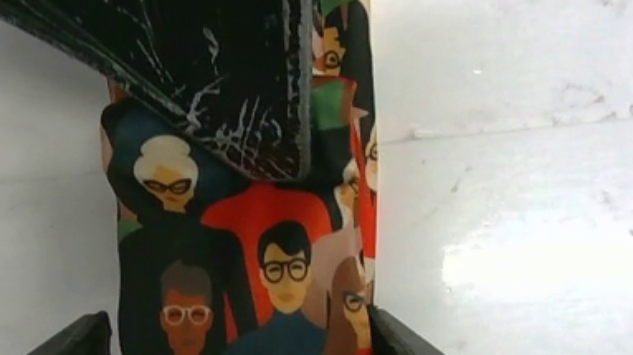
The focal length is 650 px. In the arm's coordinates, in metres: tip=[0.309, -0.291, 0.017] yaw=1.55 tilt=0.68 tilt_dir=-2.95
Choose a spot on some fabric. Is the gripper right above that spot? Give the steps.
Fabric: at (243, 329)
Going straight down, the gripper lands at: (233, 326)
Offset right in the image ≈ 0.007 m
Offset up in the image ≈ 0.010 m
Image right, in the arm's axes = (cos(yaw), sin(yaw)) = (cos(1.55), sin(1.55)) = (0.021, 1.000)
Image up, in the arm's axes = (-sin(yaw), cos(yaw)) = (-1.000, 0.021)
Move = offset right × image right + offset up × image up = 0.007 × (0.021, 1.000) + 0.010 × (-1.000, 0.021) = (-0.010, 0.007) m
Target = tip + move = (0.309, -0.291) + (-0.010, 0.007) = (0.299, -0.284) m
Distance to move = √((-0.010)² + 0.007²) = 0.012 m
Lined up (within 0.02 m)? 0.012 < 0.02, so yes
